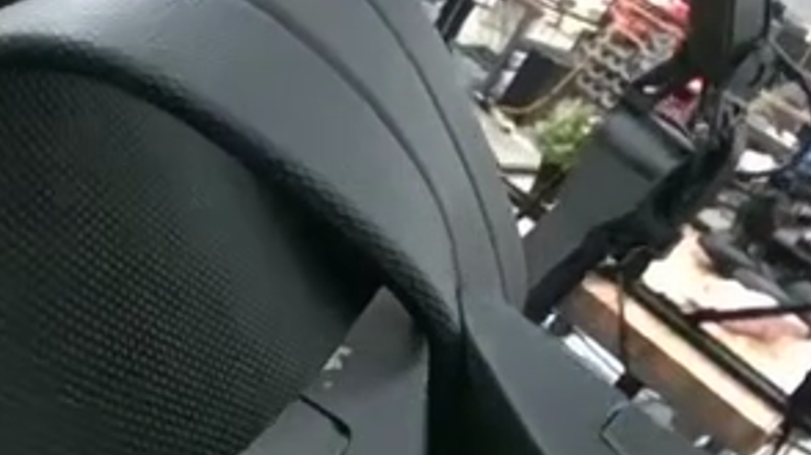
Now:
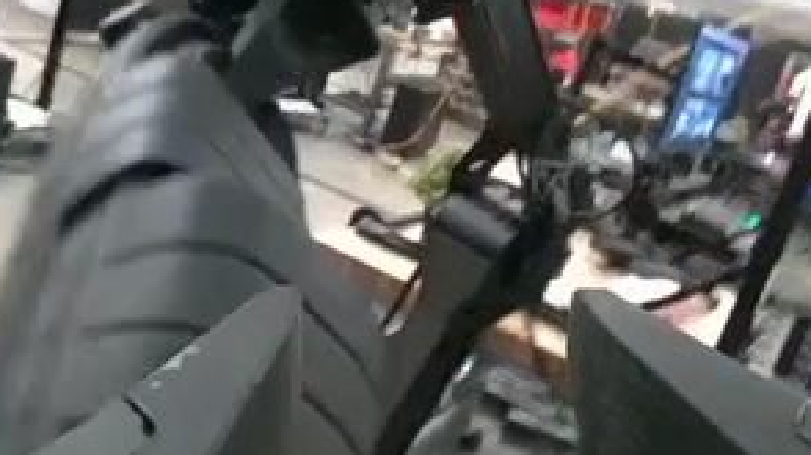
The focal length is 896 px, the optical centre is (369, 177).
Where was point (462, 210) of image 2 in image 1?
[625, 131]
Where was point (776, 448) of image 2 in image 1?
on the gripper
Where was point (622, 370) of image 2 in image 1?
on the gripper
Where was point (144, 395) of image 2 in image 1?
on the gripper
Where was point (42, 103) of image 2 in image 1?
out of view
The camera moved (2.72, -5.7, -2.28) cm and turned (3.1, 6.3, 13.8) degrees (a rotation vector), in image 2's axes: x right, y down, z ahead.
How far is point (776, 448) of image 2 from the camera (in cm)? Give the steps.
Match in image 1: it moves with the camera, so can't triangulate
Depth by eye ≈ 6.7 cm
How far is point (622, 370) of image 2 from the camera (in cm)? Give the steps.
Match in image 1: it moves with the camera, so can't triangulate
Depth by eye ≈ 8.6 cm
